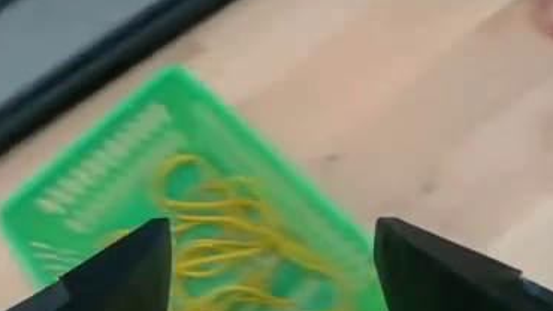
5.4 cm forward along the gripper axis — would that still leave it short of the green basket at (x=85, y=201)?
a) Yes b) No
a

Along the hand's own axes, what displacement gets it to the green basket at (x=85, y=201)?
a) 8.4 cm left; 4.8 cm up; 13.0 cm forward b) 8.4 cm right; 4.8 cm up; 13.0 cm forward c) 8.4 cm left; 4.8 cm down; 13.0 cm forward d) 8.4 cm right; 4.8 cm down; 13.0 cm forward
c

